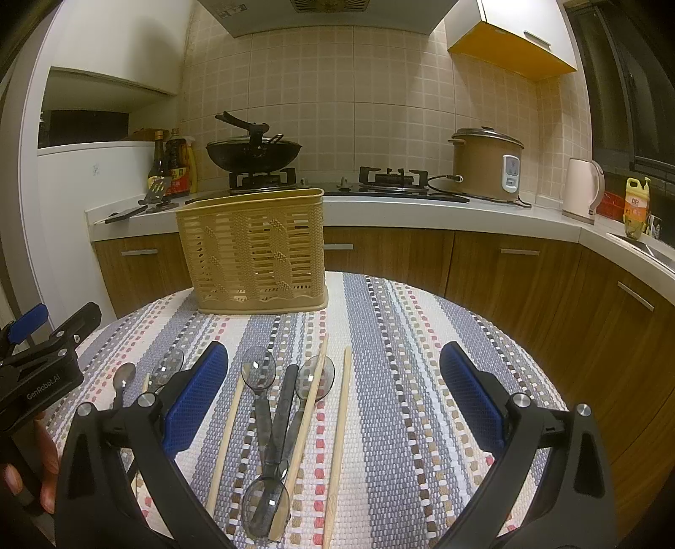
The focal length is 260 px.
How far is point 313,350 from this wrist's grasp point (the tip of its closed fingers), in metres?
0.145

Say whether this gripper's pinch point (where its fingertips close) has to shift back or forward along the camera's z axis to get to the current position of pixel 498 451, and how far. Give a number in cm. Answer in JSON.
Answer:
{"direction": "back", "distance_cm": 7.8}

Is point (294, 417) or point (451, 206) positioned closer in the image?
point (294, 417)

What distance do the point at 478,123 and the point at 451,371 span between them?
1.239 metres

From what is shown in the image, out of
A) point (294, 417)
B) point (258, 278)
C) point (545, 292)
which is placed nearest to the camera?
point (294, 417)

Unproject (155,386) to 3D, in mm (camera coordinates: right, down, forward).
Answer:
(-185, 114, 201)

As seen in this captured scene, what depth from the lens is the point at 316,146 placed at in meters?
0.972

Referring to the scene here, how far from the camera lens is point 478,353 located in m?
0.241

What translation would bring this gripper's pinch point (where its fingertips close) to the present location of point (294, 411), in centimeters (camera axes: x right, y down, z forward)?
(-3.6, 7.6, 6.4)

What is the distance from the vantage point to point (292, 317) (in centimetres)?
31.9

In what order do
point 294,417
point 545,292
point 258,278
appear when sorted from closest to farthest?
point 294,417
point 258,278
point 545,292

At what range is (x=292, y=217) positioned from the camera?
280 millimetres

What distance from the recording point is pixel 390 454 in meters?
0.153

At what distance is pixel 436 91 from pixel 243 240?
1.091 m

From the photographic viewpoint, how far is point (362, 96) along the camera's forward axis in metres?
0.884

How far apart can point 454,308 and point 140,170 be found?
1065mm

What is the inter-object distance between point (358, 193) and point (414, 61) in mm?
820

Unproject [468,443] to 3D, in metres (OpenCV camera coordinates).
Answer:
(0.101, 0.130, 0.150)

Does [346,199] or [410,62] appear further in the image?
[410,62]

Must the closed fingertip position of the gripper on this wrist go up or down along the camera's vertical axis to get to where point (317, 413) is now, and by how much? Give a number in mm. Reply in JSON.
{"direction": "down", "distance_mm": 77}

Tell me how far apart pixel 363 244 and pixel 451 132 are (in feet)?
2.676

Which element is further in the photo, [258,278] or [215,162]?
[215,162]

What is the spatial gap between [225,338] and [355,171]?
0.912m

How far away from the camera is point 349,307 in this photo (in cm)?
33.7

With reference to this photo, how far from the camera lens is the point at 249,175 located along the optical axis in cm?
72.5

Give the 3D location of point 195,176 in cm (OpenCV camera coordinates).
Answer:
(-62.5, -44.0, 98.1)

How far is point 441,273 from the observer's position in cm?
57.1
